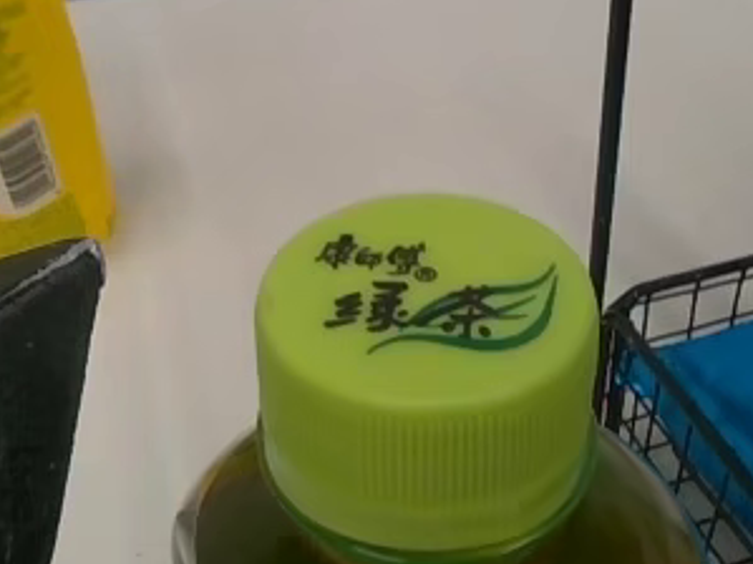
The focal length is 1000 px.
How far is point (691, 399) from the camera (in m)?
0.193
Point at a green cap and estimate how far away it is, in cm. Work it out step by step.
Location: (426, 323)
Edges: (426, 195), (426, 550)
Span in the image = 550 - 195 = 355 px
Real span ≈ 3.0 cm
Distance from the camera = focal length * real span / span in the image = 1000 * 3.0 / 355 = 8.5 cm
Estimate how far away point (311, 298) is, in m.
0.080
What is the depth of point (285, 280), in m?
0.082
